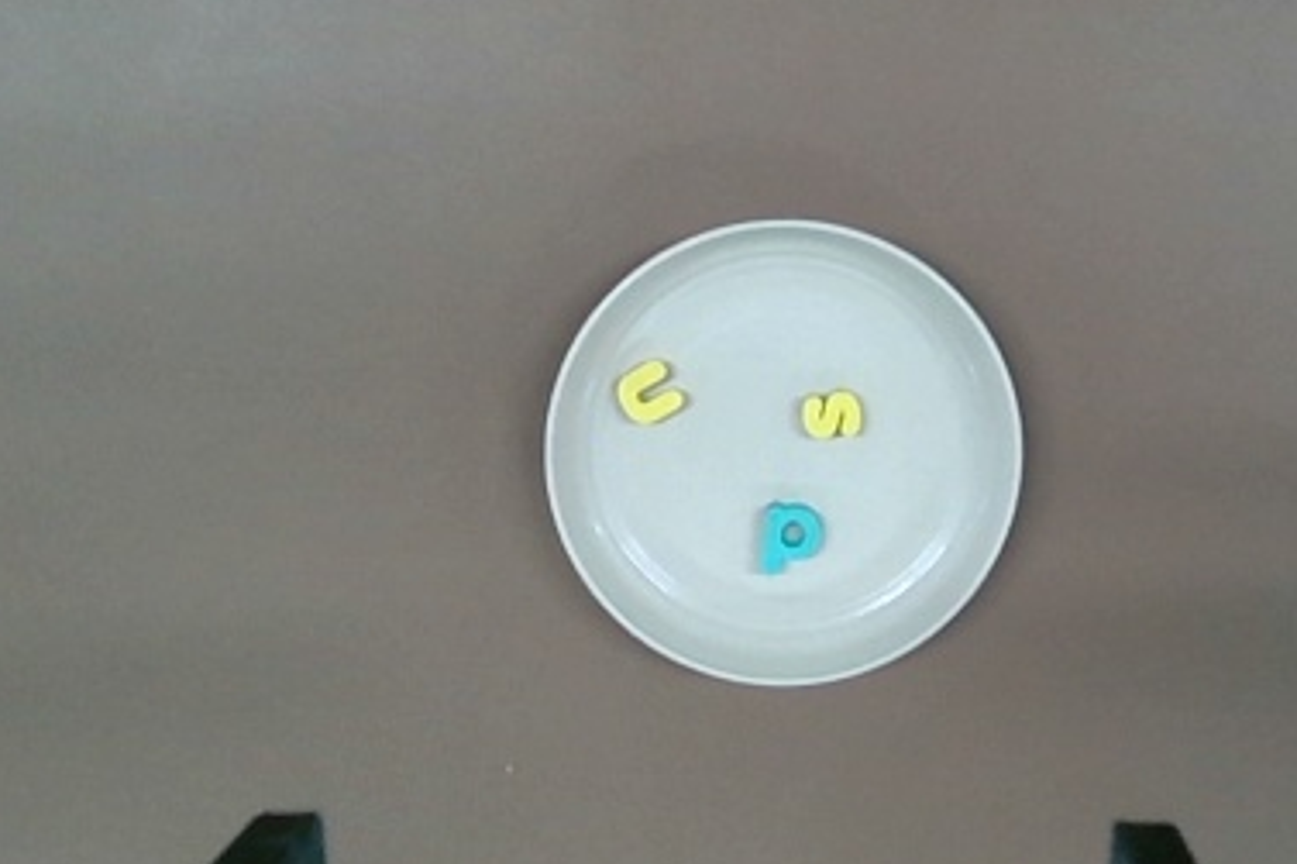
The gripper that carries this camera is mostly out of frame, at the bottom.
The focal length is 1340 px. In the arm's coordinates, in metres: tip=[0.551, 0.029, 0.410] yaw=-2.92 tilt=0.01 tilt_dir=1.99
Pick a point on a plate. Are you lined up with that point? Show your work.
Plate: pixel (782, 411)
Spot straight below the gripper: (779, 384)
Gap right in the picture ≈ 0.001 m
Gap up in the picture ≈ -0.011 m
Picture right, in the arm's axes = (cos(yaw), sin(yaw)) = (cos(-2.92), sin(-2.92)) = (-0.976, -0.220)
Picture up, in the arm's axes = (-sin(yaw), cos(yaw)) = (0.220, -0.976)
Move = gap right × picture right + gap up × picture up = 0.001 × (-0.976, -0.220) + (-0.011) × (0.220, -0.976) = (-0.003, 0.011) m
New position = tip + move = (0.551, 0.029) + (-0.003, 0.011) = (0.548, 0.040) m
Distance to move = √((-0.003)² + 0.011²) = 0.011 m
Lined up (within 0.02 m)? 0.011 < 0.02, so yes
